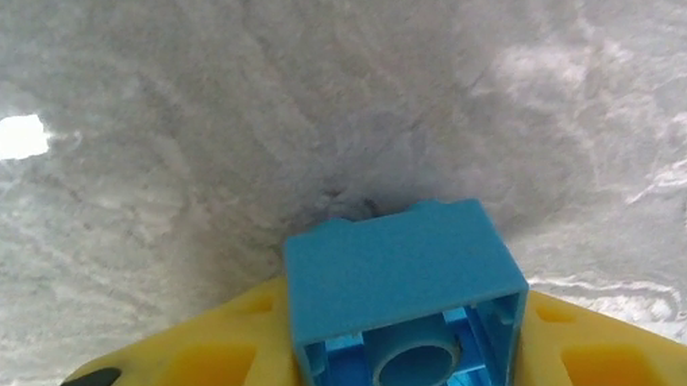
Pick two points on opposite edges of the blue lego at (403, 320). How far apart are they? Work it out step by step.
Physical span ≈ 3.2 cm
Edges: (292, 320), (520, 320)
Span in pixels = 520 − 292 = 228 px
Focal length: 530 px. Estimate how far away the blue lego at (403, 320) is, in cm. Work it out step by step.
Distance = focal length × physical span / span in pixels = 530 × 3.2 / 228 = 7.4 cm
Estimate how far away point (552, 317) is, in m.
0.079
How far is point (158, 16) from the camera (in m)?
0.066
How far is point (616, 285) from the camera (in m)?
0.126
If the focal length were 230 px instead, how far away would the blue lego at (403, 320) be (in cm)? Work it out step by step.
Distance = focal length × physical span / span in pixels = 230 × 3.2 / 228 = 3.2 cm
